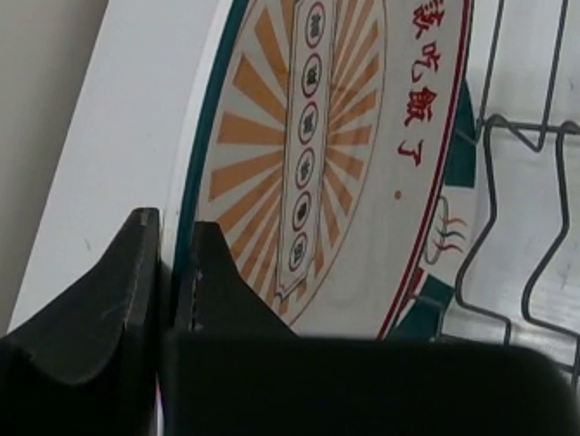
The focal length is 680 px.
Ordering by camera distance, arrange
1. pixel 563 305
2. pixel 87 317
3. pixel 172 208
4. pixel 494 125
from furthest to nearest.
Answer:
1. pixel 494 125
2. pixel 563 305
3. pixel 172 208
4. pixel 87 317

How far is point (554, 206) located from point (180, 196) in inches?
11.02

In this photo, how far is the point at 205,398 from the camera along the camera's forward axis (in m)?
0.034

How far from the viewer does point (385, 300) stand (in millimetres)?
271

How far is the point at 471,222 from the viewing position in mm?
366

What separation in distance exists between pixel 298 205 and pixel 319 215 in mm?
18

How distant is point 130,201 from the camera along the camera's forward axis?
45.1 cm

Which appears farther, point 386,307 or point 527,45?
point 527,45

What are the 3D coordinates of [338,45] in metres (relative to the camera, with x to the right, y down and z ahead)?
(0.014, -0.050, 0.198)

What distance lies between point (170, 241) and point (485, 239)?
0.900 ft

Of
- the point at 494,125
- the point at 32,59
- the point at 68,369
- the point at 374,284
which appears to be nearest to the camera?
the point at 68,369

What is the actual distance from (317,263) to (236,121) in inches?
3.27

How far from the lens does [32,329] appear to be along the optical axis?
0.272 feet

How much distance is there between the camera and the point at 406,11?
8.91 inches

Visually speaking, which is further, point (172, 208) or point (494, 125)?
point (494, 125)

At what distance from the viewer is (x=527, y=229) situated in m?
0.359

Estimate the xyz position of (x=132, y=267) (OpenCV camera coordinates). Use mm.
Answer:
(-25, 8, 107)

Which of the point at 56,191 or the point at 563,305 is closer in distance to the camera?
the point at 563,305

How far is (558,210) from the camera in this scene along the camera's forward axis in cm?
35.6

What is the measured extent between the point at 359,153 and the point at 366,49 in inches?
1.45

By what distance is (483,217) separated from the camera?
0.368 metres

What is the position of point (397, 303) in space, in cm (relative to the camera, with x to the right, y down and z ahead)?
(4.1, 3.3, 27.9)

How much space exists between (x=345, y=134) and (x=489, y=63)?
0.190 metres
